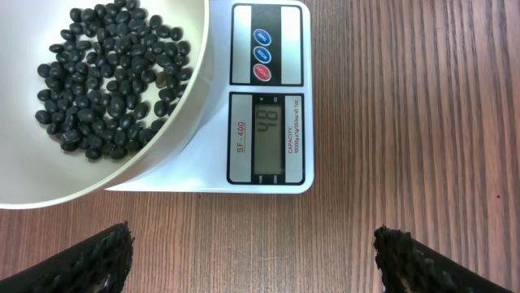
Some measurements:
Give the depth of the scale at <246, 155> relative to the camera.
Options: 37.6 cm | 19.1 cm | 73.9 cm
19.1 cm
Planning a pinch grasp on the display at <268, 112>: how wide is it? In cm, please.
2.0 cm
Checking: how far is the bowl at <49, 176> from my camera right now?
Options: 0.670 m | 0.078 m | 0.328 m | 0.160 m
0.160 m
